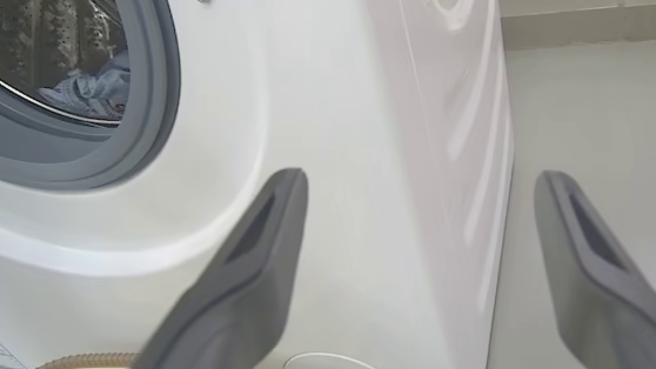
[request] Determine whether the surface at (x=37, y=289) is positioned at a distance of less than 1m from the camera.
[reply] Yes
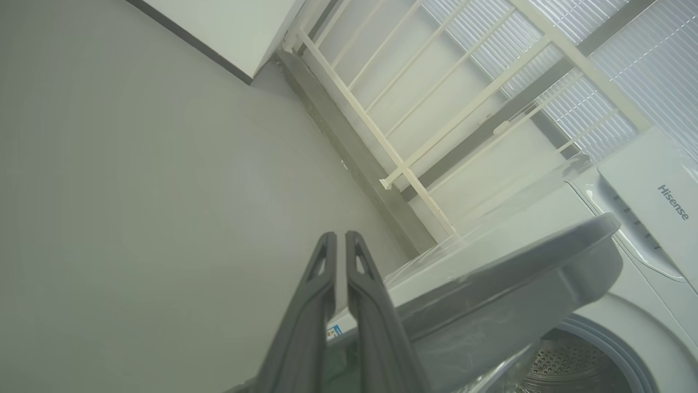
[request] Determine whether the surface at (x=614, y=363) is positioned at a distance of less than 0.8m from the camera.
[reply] Yes
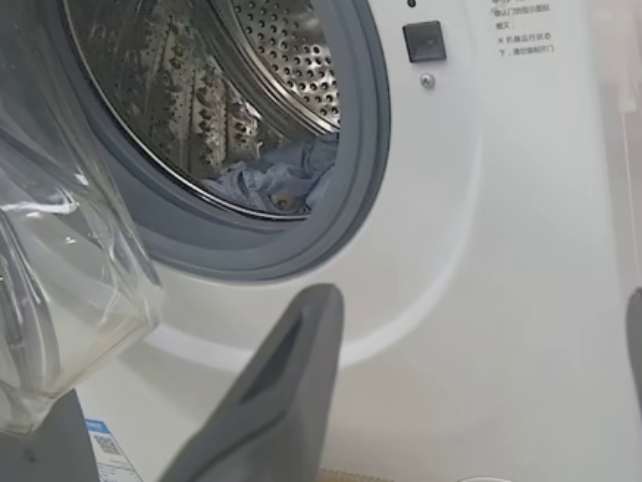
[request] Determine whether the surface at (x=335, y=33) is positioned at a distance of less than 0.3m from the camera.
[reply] No
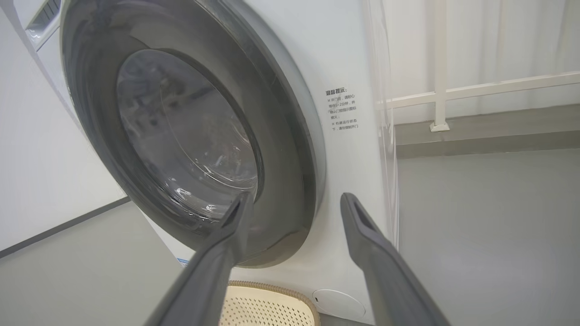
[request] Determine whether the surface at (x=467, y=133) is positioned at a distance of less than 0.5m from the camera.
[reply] No
